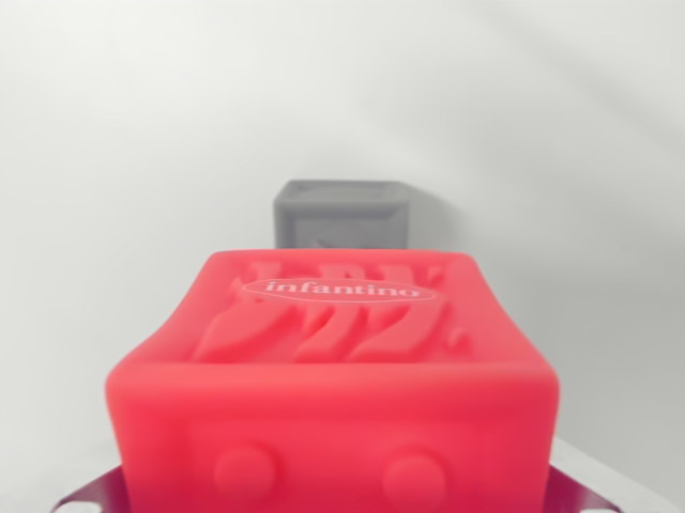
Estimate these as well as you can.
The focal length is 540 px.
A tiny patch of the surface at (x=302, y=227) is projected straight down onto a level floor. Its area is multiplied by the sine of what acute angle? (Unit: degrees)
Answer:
88 deg
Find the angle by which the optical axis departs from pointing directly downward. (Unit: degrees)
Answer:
16 deg
